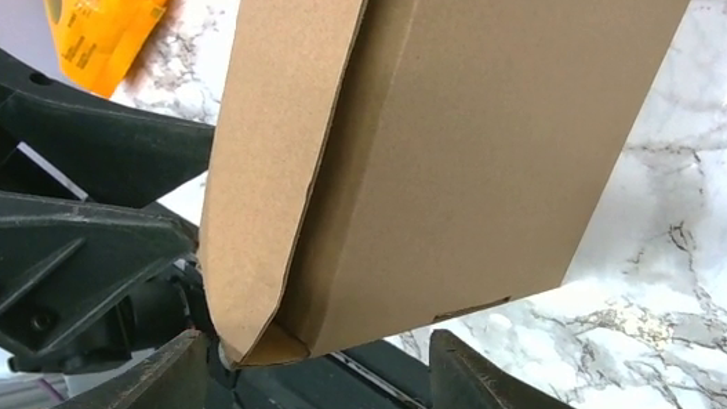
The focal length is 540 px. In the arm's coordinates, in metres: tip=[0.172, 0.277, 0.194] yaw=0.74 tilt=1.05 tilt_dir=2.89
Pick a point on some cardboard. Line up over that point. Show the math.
Cardboard: at (435, 96)
Going straight down, the gripper lands at: (329, 341)
Offset right in the image ≈ 0.028 m
Offset up in the image ≈ 0.065 m
Image right, in the arm's axes = (cos(yaw), sin(yaw)) = (cos(0.74), sin(0.74)) = (0.738, 0.674)
Image up, in the arm's axes = (-sin(yaw), cos(yaw)) = (-0.674, 0.738)
Move = offset right × image right + offset up × image up = 0.028 × (0.738, 0.674) + 0.065 × (-0.674, 0.738) = (-0.023, 0.067) m
New position = tip + move = (0.172, 0.277) + (-0.023, 0.067) = (0.149, 0.344) m
Length of the move = √((-0.023)² + 0.067²) = 0.071 m
Lined up already (within 0.02 m)? 0.071 ≥ 0.02, so no
